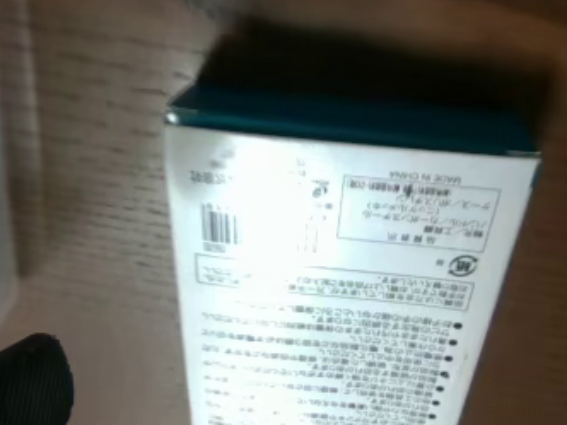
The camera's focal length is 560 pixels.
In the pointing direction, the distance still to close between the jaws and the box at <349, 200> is 3.1 cm.
